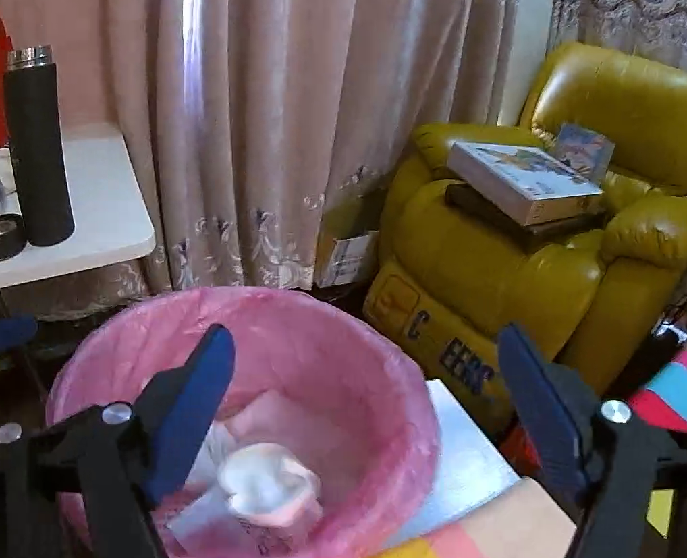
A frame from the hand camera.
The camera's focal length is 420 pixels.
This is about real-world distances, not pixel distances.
est. distance point (x=243, y=376) to point (x=661, y=424): 37.5 centimetres
depth to point (x=289, y=401): 38.3 centimetres
line length point (x=169, y=243) to point (x=289, y=401): 72.1 centimetres
point (x=169, y=243) vs point (x=157, y=134) nearer camera: point (x=157, y=134)
point (x=411, y=223) depth: 113.3 centimetres
